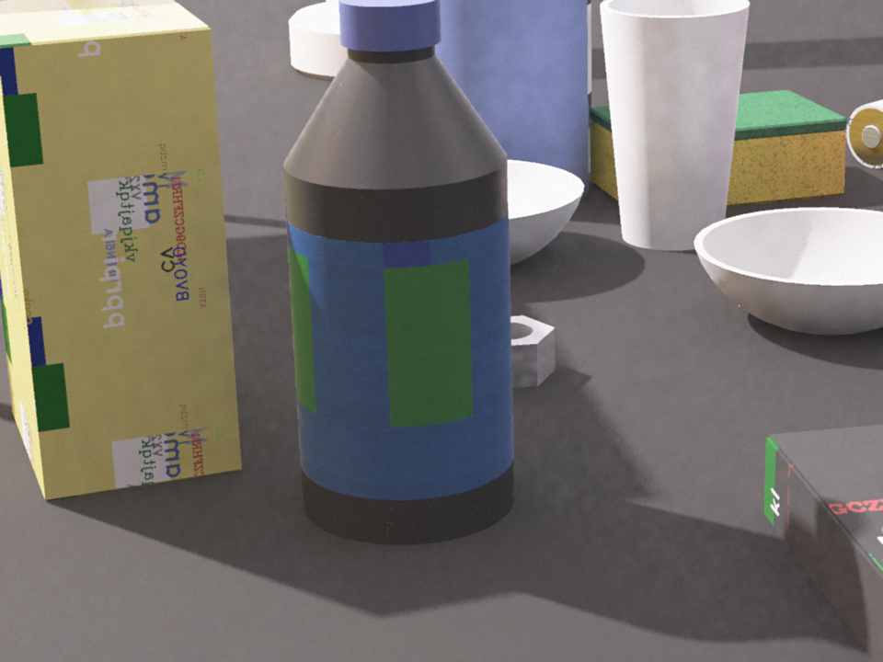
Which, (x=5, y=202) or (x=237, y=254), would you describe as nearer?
(x=5, y=202)

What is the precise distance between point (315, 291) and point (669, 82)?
1.023 feet

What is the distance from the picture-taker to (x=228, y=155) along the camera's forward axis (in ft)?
3.502

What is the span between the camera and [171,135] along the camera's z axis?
611 millimetres

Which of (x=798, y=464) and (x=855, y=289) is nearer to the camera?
(x=798, y=464)

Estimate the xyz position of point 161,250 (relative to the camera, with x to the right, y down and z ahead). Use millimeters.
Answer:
(-89, -26, 621)

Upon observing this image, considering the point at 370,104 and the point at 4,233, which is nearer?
the point at 370,104

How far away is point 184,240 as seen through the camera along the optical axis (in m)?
0.623

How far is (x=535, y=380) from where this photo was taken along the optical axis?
71.8 centimetres

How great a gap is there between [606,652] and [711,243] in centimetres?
30.1

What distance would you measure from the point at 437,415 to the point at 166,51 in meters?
0.140

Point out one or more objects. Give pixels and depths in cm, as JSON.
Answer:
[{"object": "bottle", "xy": [400, 292], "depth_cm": 56.9}, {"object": "cup", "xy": [672, 113], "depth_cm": 84.9}]

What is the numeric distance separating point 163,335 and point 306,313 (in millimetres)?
66

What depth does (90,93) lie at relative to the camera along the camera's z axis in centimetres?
59.9

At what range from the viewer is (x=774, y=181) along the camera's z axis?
0.939 meters

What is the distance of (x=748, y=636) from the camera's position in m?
0.534

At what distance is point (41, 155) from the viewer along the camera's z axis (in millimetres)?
600

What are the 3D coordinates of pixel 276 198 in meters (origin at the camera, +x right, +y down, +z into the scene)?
(-0.083, -0.067, 0.981)
